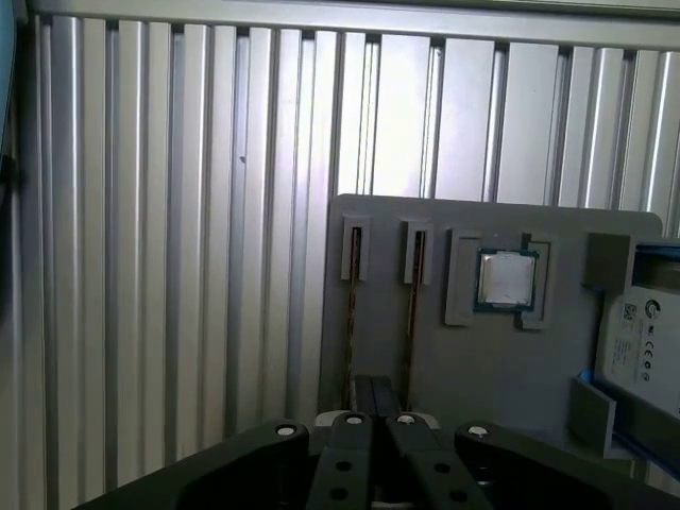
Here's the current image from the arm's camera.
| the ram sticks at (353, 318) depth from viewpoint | 0.261 m. |
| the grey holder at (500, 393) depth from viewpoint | 0.267 m. |
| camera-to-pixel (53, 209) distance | 0.264 m. |
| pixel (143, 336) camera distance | 0.272 m. |
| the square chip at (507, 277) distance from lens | 0.248 m. |
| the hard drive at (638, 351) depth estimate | 0.225 m. |
